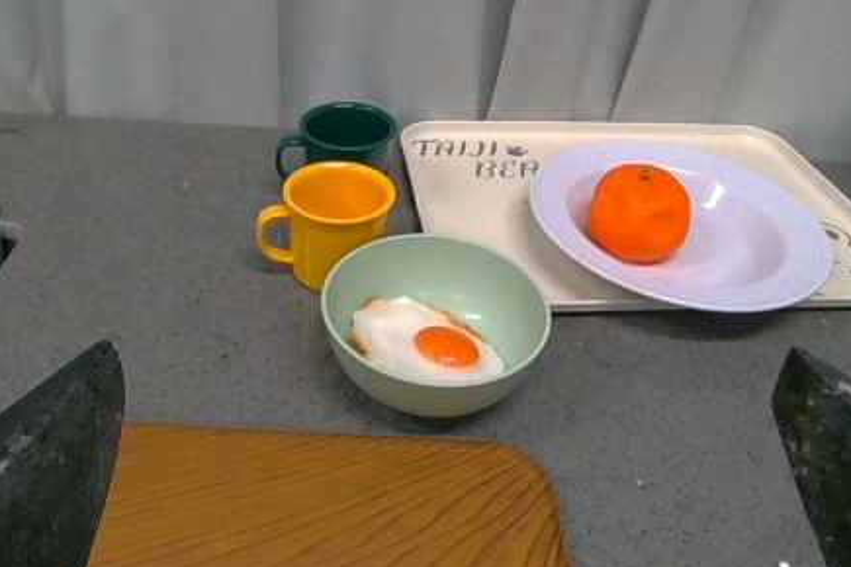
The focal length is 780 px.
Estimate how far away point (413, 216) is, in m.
0.636
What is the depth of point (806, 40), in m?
0.697
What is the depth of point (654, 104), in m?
0.739
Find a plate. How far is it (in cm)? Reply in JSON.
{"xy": [756, 255], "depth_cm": 60.9}
